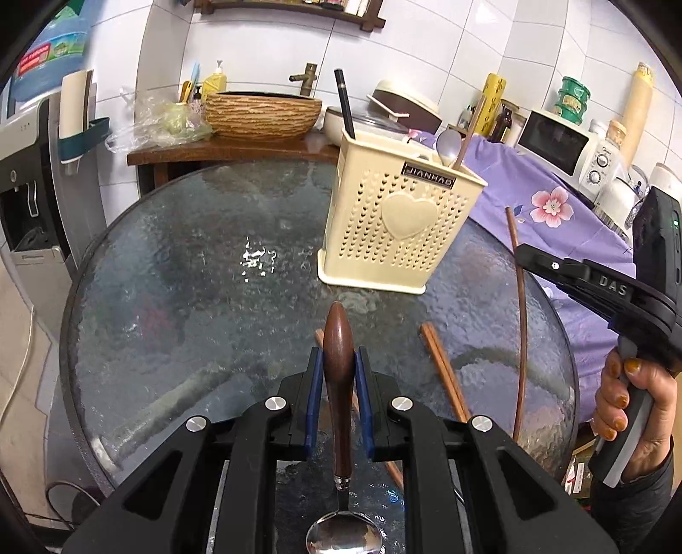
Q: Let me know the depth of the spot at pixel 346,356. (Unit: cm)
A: It's 11.6cm away.
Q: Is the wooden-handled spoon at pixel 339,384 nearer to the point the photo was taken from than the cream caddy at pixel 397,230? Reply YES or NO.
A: YES.
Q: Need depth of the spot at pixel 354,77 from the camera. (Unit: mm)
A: The depth is 860mm.
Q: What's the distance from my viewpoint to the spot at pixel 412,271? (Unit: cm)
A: Around 28.8cm.
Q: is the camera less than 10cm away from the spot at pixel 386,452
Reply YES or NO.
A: YES.
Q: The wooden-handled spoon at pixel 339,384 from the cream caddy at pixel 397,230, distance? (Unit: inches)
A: It's about 6.8in.
